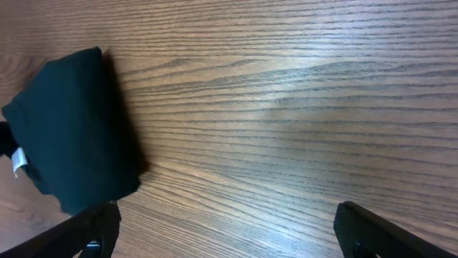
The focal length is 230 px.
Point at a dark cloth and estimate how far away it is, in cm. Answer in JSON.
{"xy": [67, 125], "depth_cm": 25.3}
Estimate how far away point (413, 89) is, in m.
0.17
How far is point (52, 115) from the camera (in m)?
0.26
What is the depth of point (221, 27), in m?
0.22
